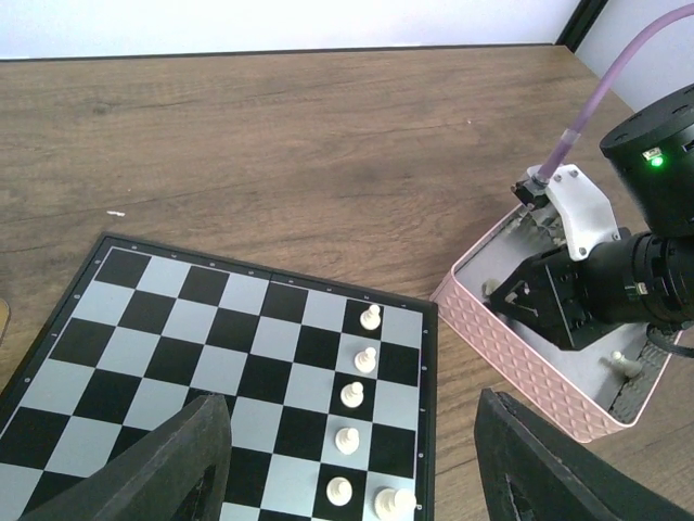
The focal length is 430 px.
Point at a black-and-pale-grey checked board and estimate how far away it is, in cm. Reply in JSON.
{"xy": [157, 326], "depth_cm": 30.6}
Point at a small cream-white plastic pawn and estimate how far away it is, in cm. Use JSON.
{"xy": [352, 391], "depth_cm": 29.5}
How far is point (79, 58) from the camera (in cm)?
50.3
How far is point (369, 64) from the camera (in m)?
0.58
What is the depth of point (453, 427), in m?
0.32
